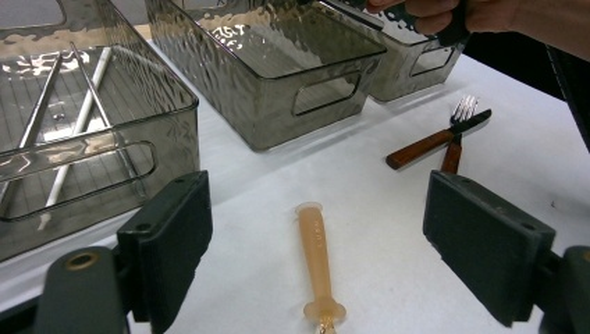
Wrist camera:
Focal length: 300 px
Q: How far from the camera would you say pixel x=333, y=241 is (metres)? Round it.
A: About 0.23 m
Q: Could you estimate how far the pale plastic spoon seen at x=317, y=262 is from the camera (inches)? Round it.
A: About 8 in
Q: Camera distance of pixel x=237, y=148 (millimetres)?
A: About 280 mm
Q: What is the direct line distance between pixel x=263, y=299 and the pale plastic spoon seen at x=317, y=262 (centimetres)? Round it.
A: About 4 cm
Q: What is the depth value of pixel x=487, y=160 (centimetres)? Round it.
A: About 33 cm
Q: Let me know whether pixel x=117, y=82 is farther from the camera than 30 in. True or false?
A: False
